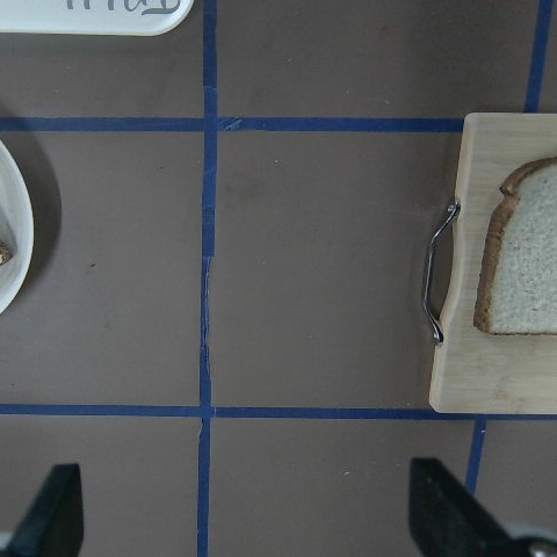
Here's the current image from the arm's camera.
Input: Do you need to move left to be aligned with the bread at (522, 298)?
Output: No.
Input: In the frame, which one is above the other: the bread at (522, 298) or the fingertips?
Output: The bread at (522, 298).
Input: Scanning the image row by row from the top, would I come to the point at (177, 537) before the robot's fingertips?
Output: No.
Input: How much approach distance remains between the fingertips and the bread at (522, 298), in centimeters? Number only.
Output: 25.1
